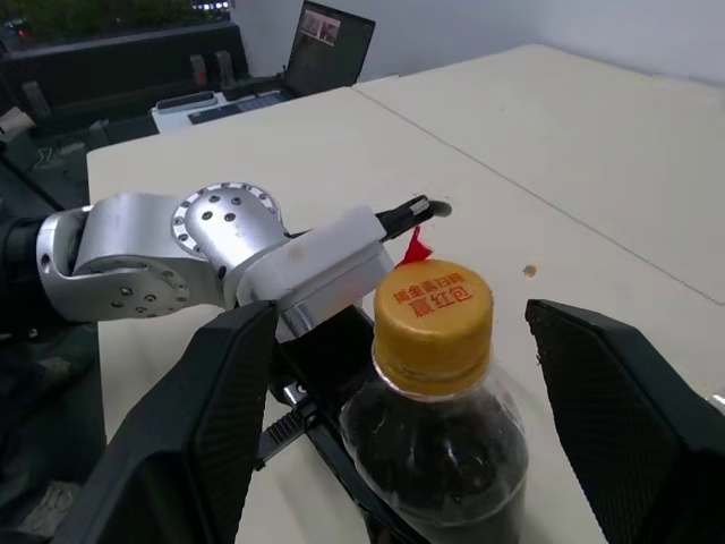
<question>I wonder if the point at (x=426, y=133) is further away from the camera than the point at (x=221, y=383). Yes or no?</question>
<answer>yes</answer>
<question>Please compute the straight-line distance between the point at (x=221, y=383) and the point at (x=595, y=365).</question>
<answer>2.4 inches</answer>
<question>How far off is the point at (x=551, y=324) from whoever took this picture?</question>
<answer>3.7 inches</answer>
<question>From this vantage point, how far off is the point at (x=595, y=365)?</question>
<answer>3.0 inches</answer>
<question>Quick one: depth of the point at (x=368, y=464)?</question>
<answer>5.0 inches</answer>
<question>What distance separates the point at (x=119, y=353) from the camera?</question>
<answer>13.0 inches</answer>
